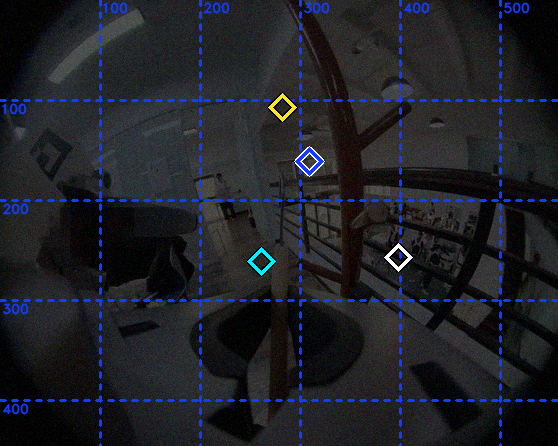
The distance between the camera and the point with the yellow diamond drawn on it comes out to 330 centimeters.
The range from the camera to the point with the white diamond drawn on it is 52 centimeters.
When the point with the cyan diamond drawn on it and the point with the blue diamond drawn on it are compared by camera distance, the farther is the point with the blue diamond drawn on it.
